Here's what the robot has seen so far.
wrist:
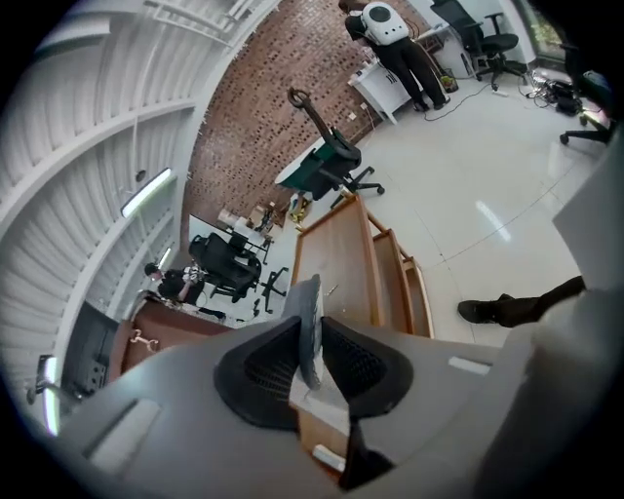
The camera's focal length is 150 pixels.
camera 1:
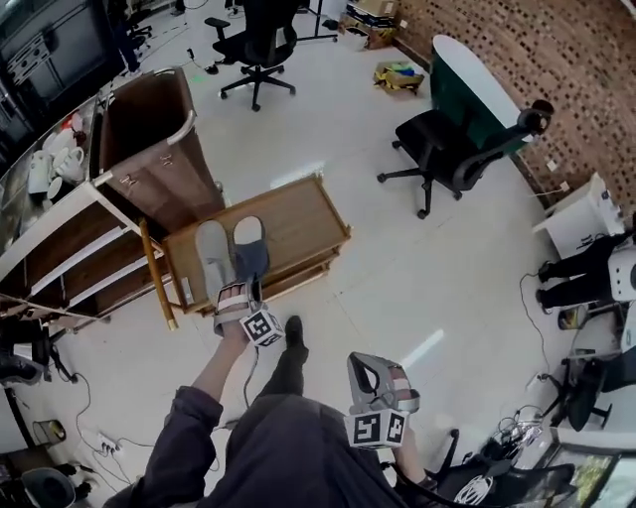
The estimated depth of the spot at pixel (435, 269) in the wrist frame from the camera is two feet.
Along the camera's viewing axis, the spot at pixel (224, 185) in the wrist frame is nine feet out.
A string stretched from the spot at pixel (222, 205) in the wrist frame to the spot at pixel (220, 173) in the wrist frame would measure three feet.
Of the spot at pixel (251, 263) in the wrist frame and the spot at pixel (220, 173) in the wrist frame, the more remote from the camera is the spot at pixel (220, 173) in the wrist frame.
